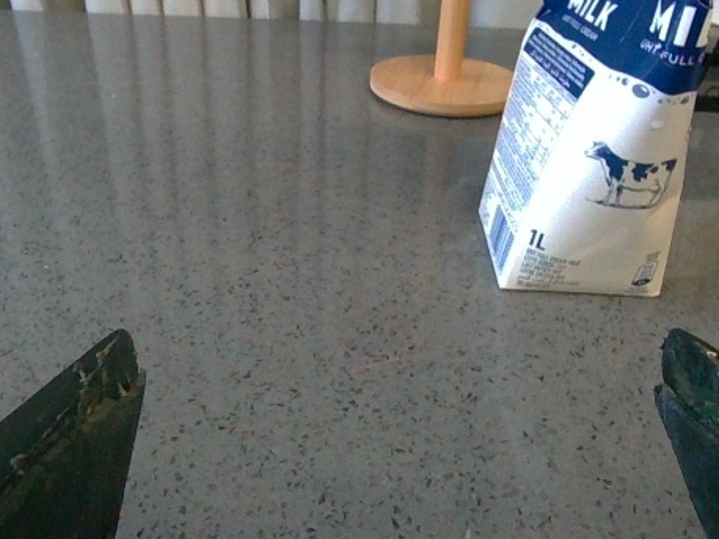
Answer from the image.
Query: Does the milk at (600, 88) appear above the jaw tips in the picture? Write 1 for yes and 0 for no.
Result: 1
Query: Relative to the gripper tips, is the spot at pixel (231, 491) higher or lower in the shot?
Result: lower
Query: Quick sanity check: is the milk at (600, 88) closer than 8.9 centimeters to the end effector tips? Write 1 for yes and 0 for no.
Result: 0
